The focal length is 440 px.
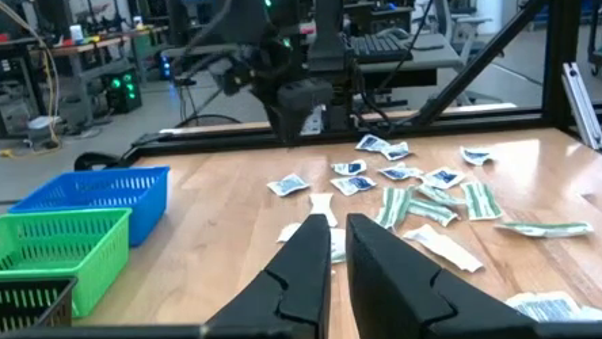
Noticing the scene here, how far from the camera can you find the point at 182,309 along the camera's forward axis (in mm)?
381

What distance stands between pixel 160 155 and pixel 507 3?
3.86 m

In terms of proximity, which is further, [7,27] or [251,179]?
[7,27]

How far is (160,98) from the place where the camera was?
14.884ft

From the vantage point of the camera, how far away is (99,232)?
1.492ft

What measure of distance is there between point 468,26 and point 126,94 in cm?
304.1

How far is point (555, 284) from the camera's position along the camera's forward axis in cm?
36.8

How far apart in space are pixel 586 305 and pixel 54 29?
13.267 ft

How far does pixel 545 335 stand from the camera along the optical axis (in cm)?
3.5

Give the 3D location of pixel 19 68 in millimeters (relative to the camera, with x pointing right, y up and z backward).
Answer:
(-2405, 863, -3642)

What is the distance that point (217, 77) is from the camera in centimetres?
47.9

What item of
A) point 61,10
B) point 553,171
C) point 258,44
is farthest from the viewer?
point 61,10

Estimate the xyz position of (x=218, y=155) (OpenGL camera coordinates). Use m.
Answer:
(-0.143, 0.025, -0.763)

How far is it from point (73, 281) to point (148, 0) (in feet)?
13.58

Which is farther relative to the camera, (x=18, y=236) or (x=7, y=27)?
(x=7, y=27)

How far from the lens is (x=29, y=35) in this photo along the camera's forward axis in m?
3.49

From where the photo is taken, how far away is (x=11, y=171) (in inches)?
111.56

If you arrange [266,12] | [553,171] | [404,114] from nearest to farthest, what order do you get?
[266,12], [553,171], [404,114]

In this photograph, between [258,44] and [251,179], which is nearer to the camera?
[258,44]

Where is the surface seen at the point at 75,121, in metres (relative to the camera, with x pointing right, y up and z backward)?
(-1.888, 0.403, -3.603)

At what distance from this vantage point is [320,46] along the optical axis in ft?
2.27

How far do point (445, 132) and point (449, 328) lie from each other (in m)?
0.74

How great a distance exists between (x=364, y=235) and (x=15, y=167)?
135.12 inches
